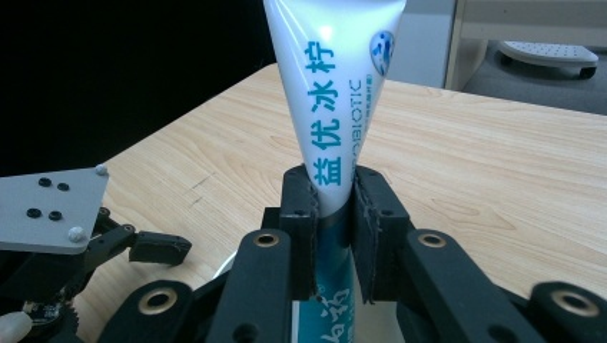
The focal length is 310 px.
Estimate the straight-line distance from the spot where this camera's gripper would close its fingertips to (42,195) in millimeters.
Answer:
123

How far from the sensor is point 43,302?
0.14m

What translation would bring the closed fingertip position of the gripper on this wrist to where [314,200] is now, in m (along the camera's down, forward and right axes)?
(0.001, -0.028, -0.006)

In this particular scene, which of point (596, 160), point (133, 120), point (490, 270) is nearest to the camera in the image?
point (490, 270)

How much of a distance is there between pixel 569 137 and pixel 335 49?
1.056 feet

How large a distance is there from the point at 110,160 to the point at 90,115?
3.283 ft

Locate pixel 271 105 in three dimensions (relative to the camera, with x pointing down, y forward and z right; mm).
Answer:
(-92, 434, -44)

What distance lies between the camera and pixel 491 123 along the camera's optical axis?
12.86 inches

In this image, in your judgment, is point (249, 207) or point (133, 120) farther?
point (133, 120)

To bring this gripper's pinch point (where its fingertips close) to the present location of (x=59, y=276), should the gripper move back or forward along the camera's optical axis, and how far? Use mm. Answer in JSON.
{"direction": "forward", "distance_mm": 22}

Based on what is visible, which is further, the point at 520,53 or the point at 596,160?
the point at 520,53

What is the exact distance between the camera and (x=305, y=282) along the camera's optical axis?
79 millimetres

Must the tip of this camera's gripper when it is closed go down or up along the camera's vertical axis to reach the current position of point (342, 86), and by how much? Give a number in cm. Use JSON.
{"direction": "up", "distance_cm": 2.9}

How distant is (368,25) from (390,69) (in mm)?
1496

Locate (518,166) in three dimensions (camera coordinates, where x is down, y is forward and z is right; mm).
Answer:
(-4, 274, 192)

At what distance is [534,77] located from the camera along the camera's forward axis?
4.873 feet

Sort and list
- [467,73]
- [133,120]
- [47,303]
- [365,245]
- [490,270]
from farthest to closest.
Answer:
1. [467,73]
2. [133,120]
3. [490,270]
4. [47,303]
5. [365,245]

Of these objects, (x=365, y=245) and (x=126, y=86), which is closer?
(x=365, y=245)

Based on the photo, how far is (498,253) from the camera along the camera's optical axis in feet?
0.71

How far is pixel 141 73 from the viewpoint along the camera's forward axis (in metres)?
1.28

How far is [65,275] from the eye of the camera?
0.14 m

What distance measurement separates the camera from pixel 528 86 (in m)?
1.44

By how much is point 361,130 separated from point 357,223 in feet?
0.09

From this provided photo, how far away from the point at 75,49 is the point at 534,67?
201.5cm

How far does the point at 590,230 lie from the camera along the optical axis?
0.22m

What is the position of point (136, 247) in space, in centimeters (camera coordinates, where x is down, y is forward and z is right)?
(5.6, 22.6, -12.1)

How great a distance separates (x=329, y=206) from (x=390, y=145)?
0.25 meters
